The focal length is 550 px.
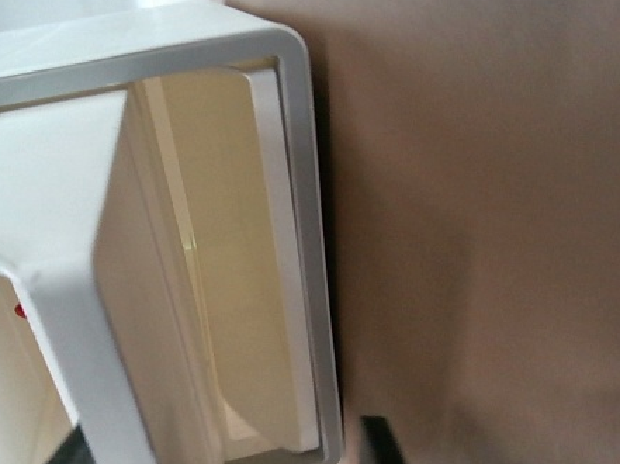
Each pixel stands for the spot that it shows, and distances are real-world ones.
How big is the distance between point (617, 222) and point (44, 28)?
0.469 metres

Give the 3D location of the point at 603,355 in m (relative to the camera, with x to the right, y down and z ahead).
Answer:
(0.053, 0.022, 0.102)

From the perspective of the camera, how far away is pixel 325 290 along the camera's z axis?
0.297 meters

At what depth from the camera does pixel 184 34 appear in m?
0.247

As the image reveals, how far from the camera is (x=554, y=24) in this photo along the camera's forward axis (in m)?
0.100

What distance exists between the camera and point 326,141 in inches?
10.41

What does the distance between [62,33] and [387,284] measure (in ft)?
0.995

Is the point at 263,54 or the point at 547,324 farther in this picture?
the point at 263,54

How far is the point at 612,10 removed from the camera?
0.288 feet

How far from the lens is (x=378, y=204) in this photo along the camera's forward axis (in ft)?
0.682

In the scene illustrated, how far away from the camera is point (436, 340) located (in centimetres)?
17.6

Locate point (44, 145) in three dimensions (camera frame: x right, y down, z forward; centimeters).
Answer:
(-8.2, -2.7, 16.3)

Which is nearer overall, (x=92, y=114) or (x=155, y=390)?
(x=155, y=390)

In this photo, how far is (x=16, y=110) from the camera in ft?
0.729

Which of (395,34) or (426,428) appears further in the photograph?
(426,428)

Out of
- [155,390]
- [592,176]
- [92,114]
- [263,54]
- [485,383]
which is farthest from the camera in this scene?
[263,54]

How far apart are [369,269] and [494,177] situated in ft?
0.365

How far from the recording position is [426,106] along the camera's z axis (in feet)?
0.510

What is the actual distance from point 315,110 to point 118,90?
95 millimetres

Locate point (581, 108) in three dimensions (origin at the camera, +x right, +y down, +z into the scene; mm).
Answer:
(46, -21, 98)

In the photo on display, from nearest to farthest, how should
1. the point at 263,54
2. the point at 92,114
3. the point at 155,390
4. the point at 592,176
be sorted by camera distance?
the point at 592,176, the point at 155,390, the point at 92,114, the point at 263,54

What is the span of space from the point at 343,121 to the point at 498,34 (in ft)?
0.392

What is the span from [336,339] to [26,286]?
0.245 metres
